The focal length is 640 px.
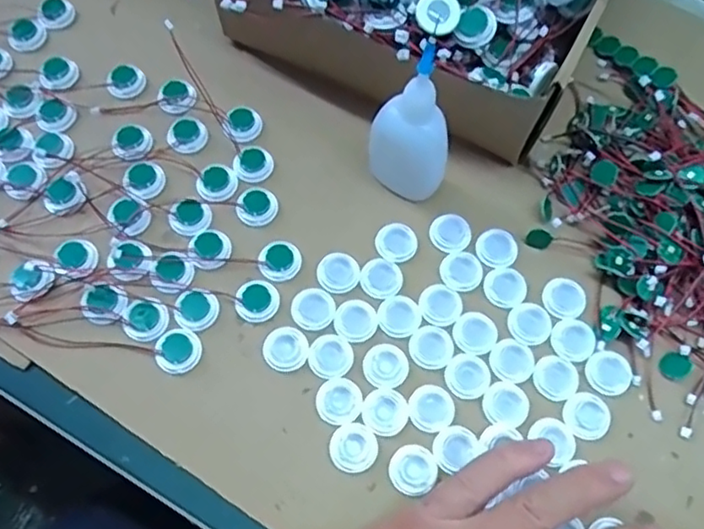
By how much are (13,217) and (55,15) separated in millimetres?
143

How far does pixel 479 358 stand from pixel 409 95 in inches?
5.41

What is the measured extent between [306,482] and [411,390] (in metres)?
0.07

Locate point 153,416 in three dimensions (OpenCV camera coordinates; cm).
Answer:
(-9.8, 7.4, 31.3)

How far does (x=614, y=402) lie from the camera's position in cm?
32.4

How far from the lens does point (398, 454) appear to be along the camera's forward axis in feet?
1.01

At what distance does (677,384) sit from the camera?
328 mm

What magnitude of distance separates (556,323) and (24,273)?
0.28 meters

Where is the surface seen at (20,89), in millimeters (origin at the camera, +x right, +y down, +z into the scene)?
(-194, -103, 374)

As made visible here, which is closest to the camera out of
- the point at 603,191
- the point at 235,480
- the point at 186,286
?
the point at 235,480

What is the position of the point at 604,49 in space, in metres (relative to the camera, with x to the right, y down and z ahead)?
(0.162, -0.138, 0.409)

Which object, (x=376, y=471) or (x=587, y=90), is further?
(x=587, y=90)

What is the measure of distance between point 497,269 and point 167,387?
18.4cm

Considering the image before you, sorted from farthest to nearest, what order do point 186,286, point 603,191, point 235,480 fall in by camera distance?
point 603,191 > point 186,286 > point 235,480

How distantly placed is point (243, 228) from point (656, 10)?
0.32 meters

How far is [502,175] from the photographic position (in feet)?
1.24

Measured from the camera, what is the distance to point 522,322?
0.34 meters

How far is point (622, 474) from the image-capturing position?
28.1 centimetres

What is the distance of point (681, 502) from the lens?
0.31 metres

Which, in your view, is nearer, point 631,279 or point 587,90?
point 631,279

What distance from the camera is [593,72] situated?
40.6 cm

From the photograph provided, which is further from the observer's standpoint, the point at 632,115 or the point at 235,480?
the point at 632,115

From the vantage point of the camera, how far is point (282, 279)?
1.120 feet
